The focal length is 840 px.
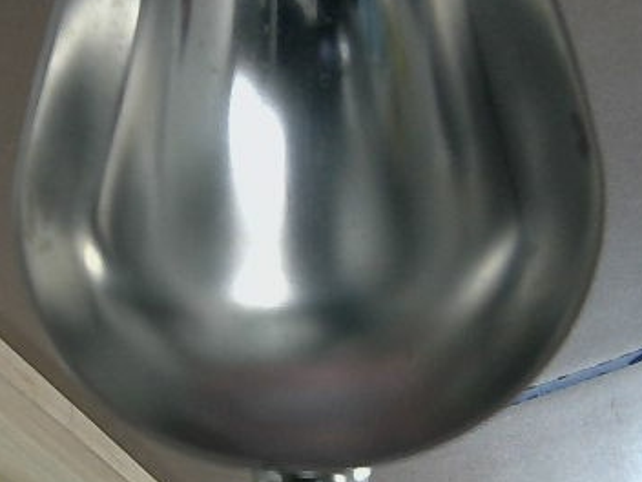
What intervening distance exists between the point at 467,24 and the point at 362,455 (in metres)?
0.06

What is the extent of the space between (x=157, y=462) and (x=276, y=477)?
36.8 cm

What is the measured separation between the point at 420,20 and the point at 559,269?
0.04 m

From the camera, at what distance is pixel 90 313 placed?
0.332 ft

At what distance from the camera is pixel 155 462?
45.6cm

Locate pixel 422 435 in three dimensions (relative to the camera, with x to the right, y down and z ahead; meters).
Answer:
(0.013, 0.024, 0.107)

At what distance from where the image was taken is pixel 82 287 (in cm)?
10.1

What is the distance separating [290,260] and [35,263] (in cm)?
3.6

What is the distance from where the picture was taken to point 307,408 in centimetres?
9.9

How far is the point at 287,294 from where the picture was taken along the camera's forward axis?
96mm

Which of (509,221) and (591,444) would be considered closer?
(509,221)

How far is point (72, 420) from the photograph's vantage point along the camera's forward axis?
40.3cm

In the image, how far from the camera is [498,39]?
0.365ft

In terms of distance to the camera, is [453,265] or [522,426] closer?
[453,265]

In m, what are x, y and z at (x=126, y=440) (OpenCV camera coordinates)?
(-0.103, 0.106, 0.438)

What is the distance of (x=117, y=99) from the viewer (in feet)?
0.33

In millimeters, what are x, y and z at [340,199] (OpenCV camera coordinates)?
(2, -5, 96)

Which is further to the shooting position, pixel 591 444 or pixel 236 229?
pixel 591 444

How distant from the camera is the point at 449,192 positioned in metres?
0.10

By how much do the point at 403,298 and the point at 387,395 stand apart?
0.039ft

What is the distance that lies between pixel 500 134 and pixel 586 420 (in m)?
0.45
